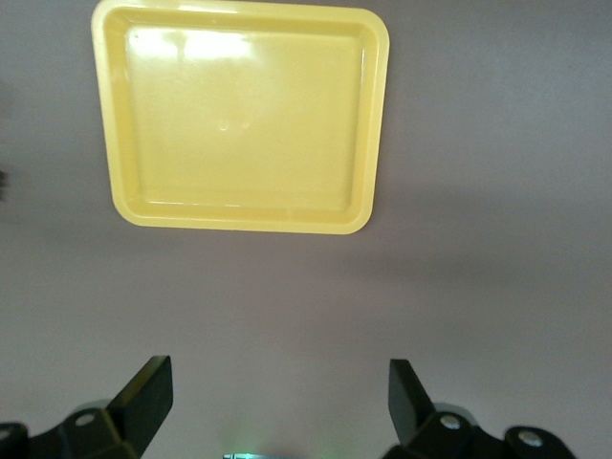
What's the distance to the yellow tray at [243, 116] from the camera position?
18.4in
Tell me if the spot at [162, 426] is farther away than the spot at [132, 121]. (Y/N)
Y
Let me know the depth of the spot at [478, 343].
22.8in
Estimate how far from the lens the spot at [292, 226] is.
19.5in
